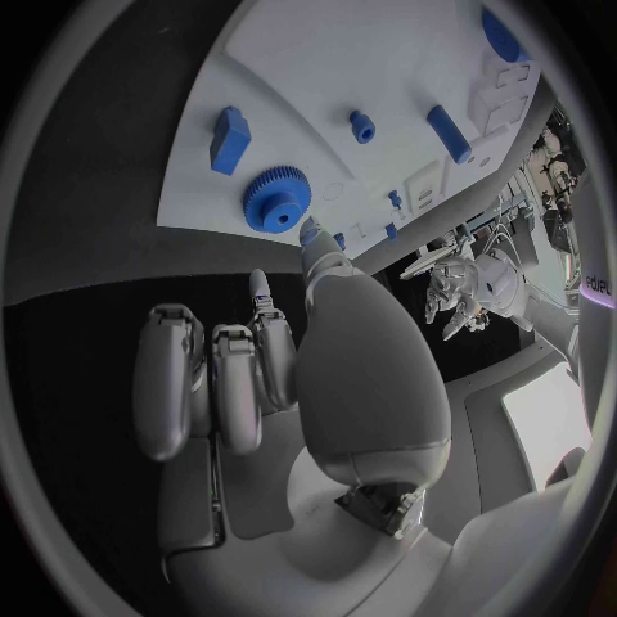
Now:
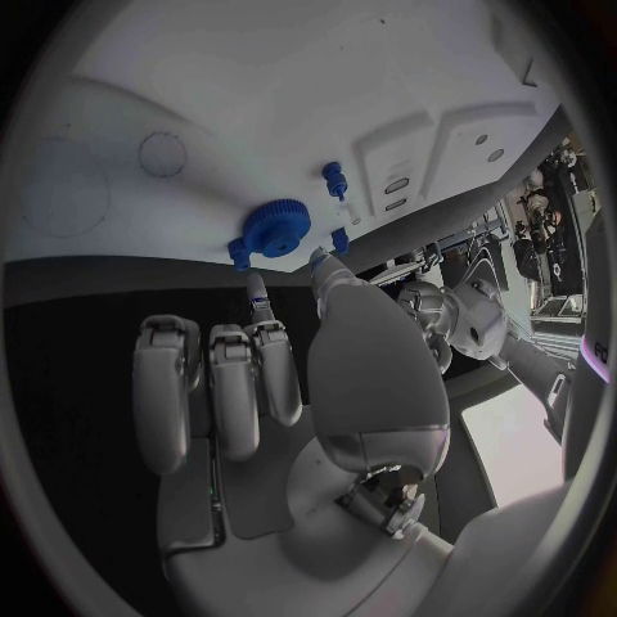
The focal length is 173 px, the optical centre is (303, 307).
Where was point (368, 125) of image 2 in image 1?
[411, 172]
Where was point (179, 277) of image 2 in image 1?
[290, 262]
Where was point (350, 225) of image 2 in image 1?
[399, 220]
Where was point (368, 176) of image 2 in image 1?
[410, 194]
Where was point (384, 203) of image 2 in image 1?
[418, 205]
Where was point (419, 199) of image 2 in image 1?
[440, 197]
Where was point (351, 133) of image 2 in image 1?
[403, 177]
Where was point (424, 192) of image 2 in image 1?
[443, 192]
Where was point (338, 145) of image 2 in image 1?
[397, 183]
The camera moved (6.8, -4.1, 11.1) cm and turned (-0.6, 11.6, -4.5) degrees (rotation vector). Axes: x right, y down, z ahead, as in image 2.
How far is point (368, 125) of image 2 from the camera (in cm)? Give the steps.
Same point in image 1: (411, 172)
Lens distortion: too large to triangulate
Estimated depth ≈ 7.3 cm
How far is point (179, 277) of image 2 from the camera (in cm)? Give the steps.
Same point in image 1: (290, 262)
Lens distortion: too large to triangulate
Estimated depth ≈ 17.0 cm
